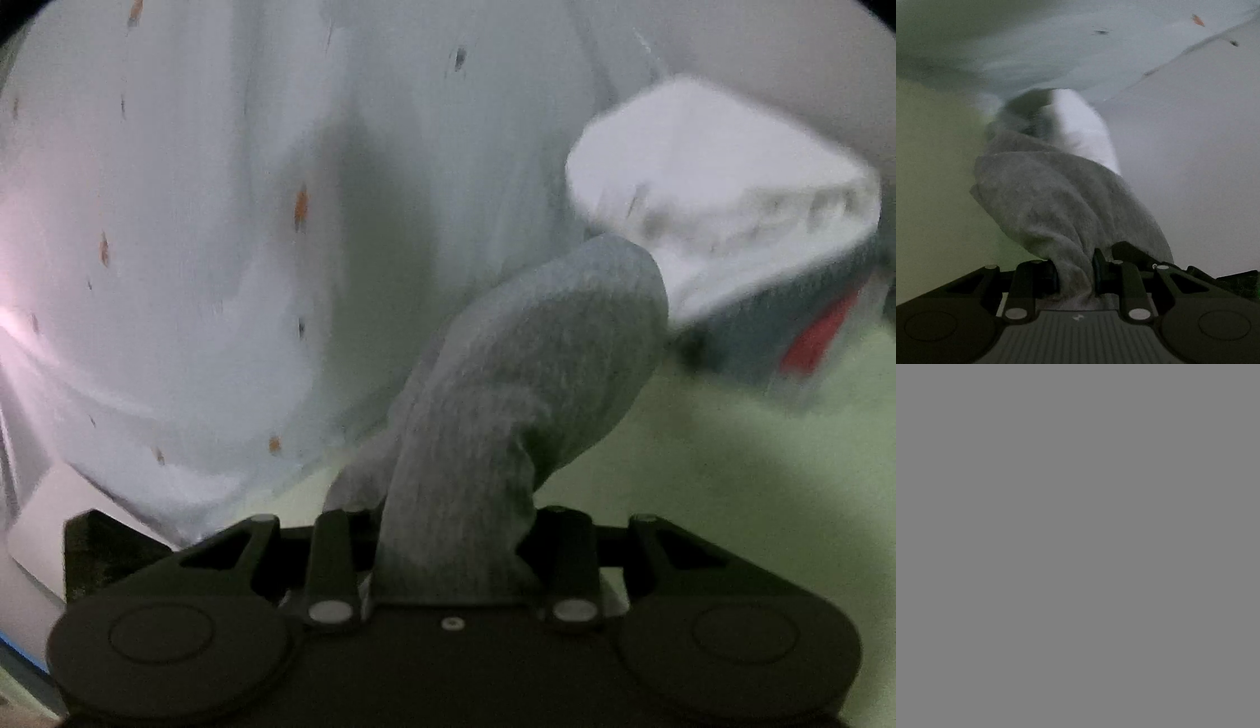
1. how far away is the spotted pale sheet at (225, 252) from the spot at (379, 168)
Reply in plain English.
Approximately 11.4 inches.
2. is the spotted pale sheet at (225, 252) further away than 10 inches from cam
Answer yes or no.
Yes.
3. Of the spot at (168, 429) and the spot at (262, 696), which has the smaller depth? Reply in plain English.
I'd say the spot at (262, 696).
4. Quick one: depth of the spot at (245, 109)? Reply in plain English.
17.5 inches.
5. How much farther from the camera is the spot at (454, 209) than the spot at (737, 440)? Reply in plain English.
Roughly 9.9 inches.
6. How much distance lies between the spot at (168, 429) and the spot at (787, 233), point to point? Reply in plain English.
I get 43.4 inches.
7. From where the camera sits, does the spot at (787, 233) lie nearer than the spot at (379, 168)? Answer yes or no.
Yes.
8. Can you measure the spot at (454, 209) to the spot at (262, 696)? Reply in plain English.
Straight line: 23.5 inches.
